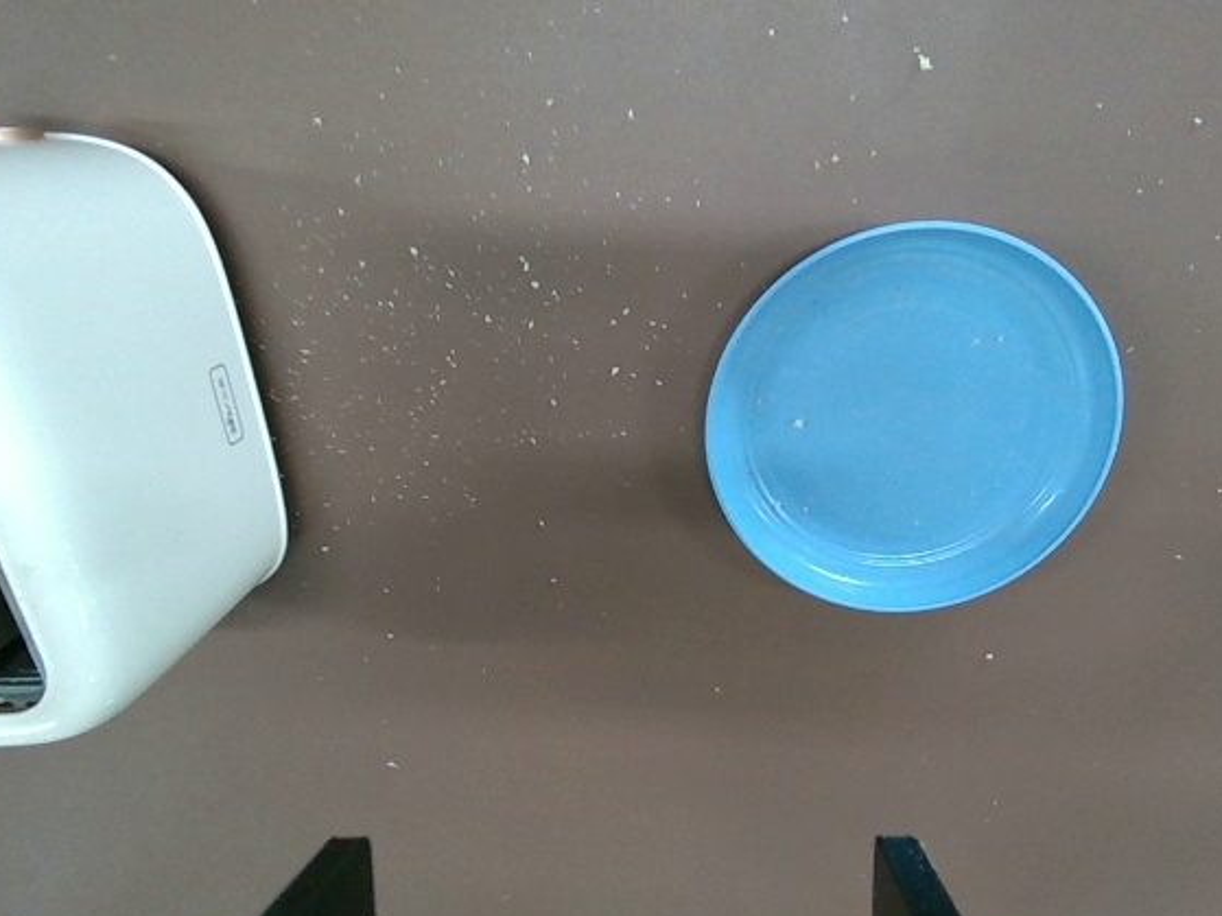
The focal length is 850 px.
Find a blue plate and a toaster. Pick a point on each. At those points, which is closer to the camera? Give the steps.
Blue plate: at (914, 416), depth: about 42.2 cm
Toaster: at (108, 440), depth: about 32.1 cm
Comparison: 32.1 < 42.2
Closer: toaster
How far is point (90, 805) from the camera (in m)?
0.581
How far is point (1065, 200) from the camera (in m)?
0.380
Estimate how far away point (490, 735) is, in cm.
53.5
